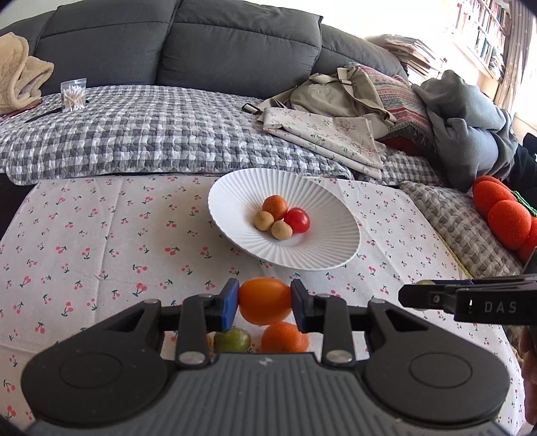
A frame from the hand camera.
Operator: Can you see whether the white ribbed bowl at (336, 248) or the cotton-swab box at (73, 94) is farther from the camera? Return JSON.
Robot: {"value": "cotton-swab box"}
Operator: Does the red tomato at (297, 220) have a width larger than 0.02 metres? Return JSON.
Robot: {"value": true}
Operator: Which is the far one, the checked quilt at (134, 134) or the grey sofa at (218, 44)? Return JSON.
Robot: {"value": "grey sofa"}
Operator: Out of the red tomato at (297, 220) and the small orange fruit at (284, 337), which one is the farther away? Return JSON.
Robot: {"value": "red tomato"}
